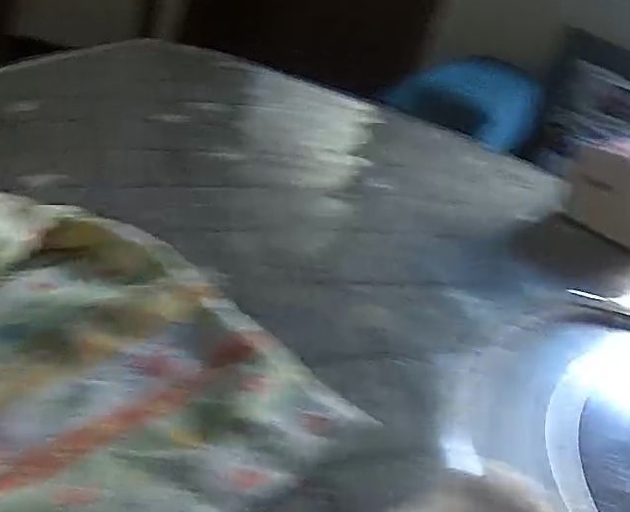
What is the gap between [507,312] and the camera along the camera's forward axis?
1.202ft

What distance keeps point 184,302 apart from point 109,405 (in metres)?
0.064

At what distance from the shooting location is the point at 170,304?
11.18 inches

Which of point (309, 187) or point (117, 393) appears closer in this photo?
point (117, 393)

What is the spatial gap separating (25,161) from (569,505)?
0.340 metres

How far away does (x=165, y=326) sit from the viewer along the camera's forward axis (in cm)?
27.2

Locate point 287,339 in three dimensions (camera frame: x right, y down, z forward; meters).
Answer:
(-0.011, 0.034, 0.297)

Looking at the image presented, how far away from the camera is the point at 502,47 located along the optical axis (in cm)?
200.9

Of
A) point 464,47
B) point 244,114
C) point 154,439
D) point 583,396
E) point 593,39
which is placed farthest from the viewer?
point 464,47

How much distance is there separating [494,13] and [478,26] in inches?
2.51

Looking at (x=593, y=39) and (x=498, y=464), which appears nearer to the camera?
(x=498, y=464)

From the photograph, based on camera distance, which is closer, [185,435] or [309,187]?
[185,435]

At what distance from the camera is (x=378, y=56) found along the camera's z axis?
230.5 centimetres

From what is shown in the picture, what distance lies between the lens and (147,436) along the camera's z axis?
223 millimetres

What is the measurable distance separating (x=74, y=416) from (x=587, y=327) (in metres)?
0.273

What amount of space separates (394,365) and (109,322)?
11.7cm

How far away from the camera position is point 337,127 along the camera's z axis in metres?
0.563

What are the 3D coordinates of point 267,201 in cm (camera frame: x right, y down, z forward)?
(-2.8, -3.1, 41.4)

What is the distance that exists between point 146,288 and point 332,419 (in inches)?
3.79

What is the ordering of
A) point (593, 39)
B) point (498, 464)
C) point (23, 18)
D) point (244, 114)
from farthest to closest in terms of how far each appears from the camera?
1. point (23, 18)
2. point (593, 39)
3. point (244, 114)
4. point (498, 464)

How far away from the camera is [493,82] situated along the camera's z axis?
61.62 inches

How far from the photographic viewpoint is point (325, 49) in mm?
2372

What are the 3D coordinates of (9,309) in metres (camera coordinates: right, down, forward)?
(-0.117, 0.014, 0.261)
